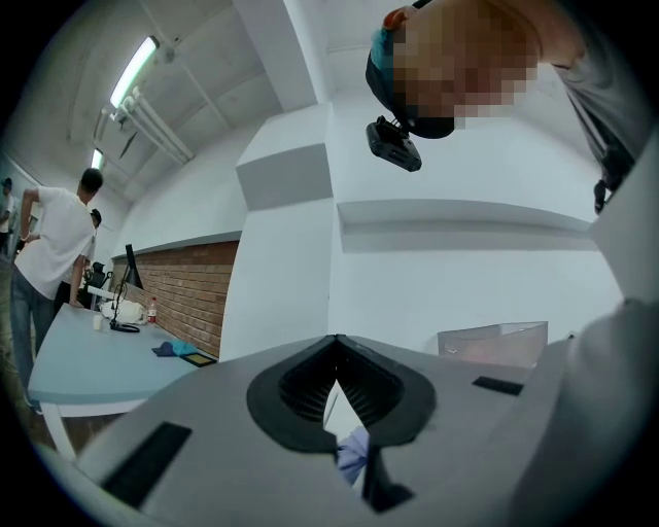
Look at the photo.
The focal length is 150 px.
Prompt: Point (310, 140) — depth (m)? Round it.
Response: Estimated at 0.48 m.

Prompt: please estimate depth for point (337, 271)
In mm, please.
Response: It's about 533 mm away.

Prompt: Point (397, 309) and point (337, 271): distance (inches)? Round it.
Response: Around 11 in.

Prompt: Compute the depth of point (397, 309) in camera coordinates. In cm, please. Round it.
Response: It's about 55 cm away.

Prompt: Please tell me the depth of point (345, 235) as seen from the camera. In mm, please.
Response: 702 mm, roughly.

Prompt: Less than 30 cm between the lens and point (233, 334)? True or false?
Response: false

